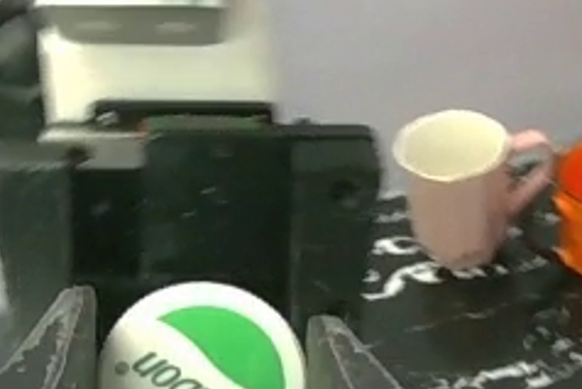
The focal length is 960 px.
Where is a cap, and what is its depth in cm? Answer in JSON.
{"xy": [199, 363], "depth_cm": 12.9}
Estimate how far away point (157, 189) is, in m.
0.247
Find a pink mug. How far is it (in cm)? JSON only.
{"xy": [453, 155], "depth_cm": 74.7}
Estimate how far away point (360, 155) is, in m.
0.238
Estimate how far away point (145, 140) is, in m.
0.240
